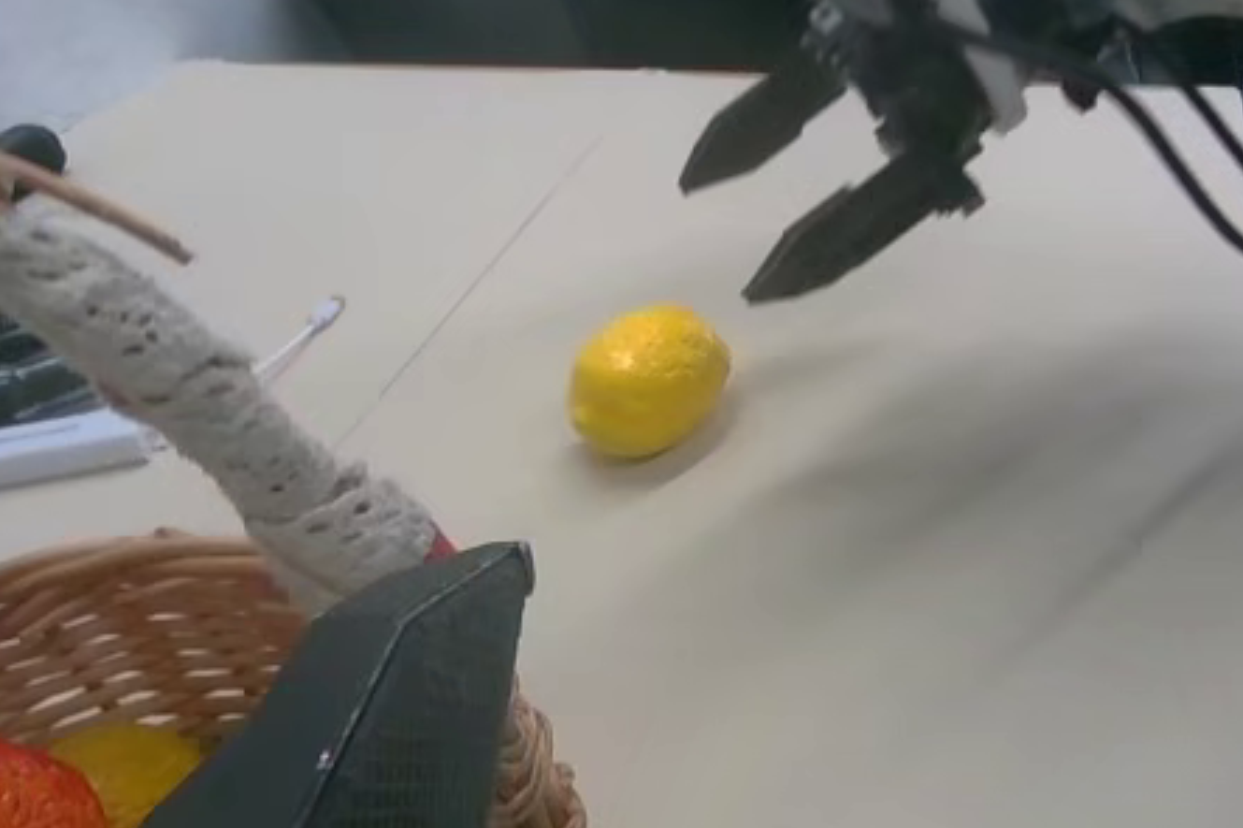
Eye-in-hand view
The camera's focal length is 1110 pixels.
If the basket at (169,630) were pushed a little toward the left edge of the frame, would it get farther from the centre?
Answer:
yes
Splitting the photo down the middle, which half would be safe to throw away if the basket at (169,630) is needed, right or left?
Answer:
right
